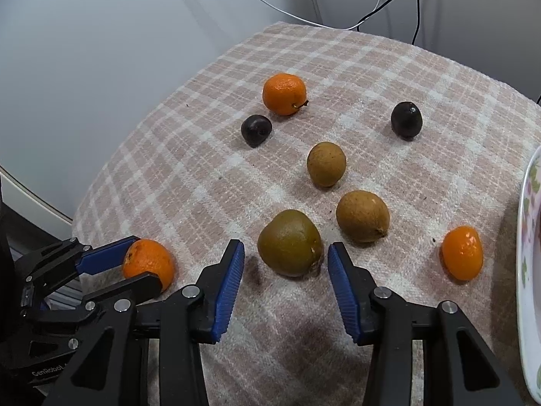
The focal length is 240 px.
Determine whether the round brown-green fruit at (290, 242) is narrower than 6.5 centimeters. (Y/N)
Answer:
Y
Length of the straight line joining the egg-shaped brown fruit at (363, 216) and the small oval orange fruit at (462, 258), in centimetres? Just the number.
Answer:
5.8
